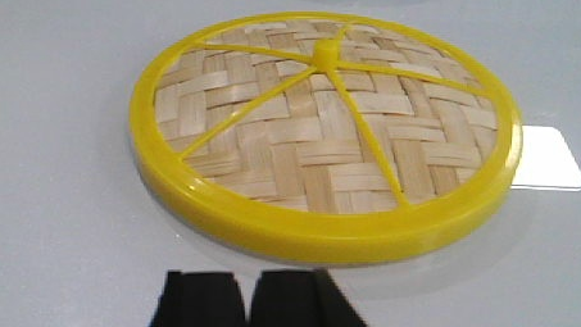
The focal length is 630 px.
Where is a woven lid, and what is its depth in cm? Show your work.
Location: (319, 137)
Endpoints: (134, 138), (520, 138)
Size in pixels = 520 - 134 = 386 px
Actual size ~ 20.7 cm
Distance from the camera = focal length * actual size / size in pixels = 630 * 20.7 / 386 = 33.8 cm
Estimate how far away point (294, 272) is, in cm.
11.4
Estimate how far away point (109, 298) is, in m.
0.28
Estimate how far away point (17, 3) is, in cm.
50.0
